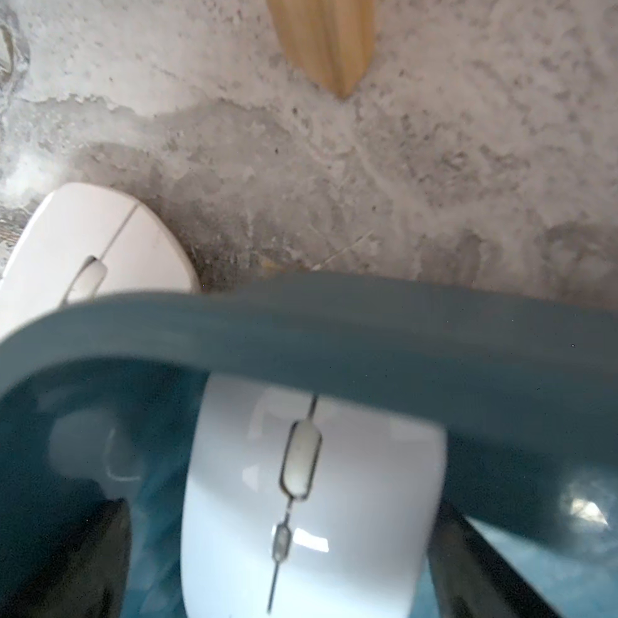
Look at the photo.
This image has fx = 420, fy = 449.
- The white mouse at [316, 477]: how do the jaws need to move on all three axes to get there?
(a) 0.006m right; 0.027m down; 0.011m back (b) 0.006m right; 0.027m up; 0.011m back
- b
